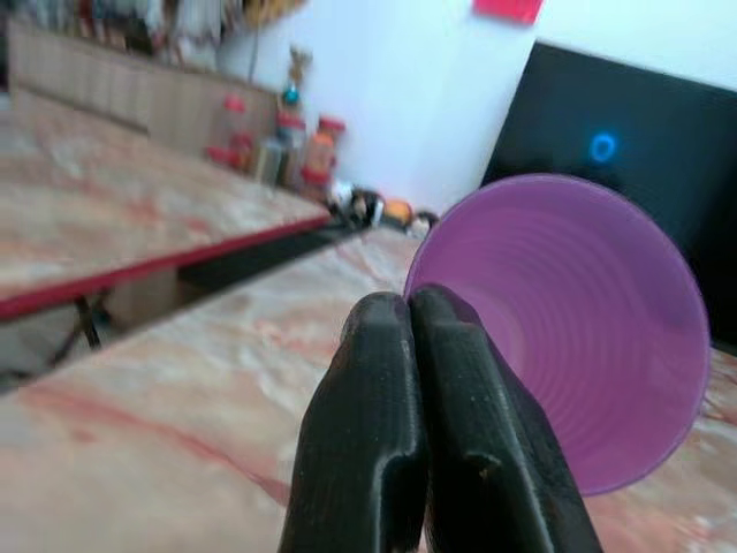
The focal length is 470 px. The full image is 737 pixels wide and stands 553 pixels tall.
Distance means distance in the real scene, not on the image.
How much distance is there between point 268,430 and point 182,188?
612 mm

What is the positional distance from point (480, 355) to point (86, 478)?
263 millimetres

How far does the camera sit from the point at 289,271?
60.1 centimetres

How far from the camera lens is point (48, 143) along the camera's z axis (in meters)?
0.825

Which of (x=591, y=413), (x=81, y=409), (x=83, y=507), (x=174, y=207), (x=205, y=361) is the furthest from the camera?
(x=174, y=207)

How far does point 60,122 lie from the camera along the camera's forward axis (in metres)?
0.982

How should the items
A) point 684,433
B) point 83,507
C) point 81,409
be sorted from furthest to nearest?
1. point 81,409
2. point 83,507
3. point 684,433

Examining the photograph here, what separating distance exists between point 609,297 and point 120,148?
40.14 inches

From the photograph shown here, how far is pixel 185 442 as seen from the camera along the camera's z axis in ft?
0.952

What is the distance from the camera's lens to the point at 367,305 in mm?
88

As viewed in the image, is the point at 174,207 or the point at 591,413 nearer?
the point at 591,413

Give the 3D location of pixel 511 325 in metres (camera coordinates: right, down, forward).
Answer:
(0.048, 0.015, 0.160)

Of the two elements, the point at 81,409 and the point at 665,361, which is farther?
the point at 81,409

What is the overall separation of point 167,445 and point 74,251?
29.7 cm

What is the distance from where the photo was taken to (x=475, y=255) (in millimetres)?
151

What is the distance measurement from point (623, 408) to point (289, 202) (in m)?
0.861

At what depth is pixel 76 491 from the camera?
240 mm

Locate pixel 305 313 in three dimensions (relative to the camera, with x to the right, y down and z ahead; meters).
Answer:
(-0.070, 0.034, 0.500)

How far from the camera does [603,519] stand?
334 mm

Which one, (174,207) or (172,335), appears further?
(174,207)

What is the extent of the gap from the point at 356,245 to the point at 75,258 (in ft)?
1.409

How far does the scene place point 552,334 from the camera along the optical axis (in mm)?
153

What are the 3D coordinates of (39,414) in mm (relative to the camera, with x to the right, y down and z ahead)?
(-198, 78, 279)
